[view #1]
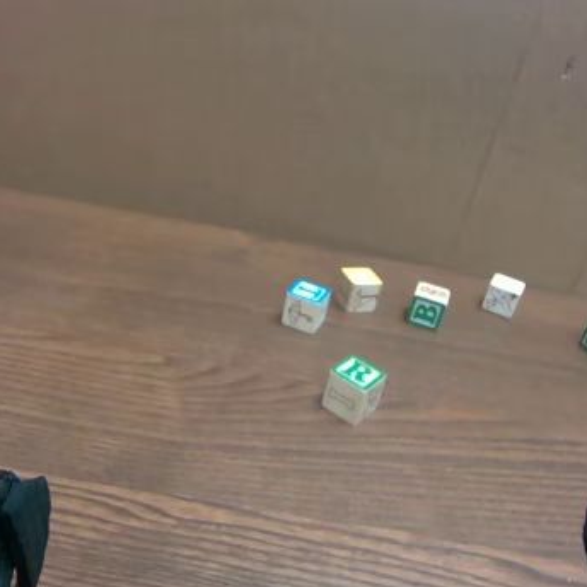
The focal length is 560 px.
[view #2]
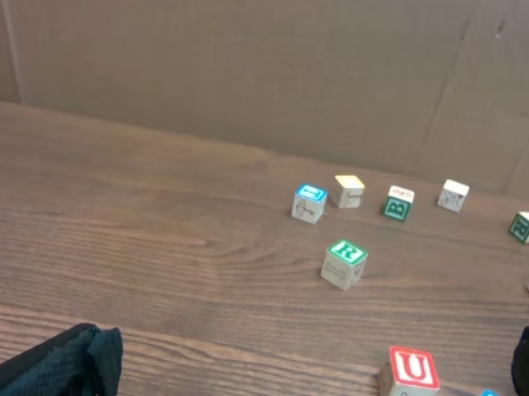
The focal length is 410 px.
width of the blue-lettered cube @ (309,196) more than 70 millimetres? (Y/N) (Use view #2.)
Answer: N
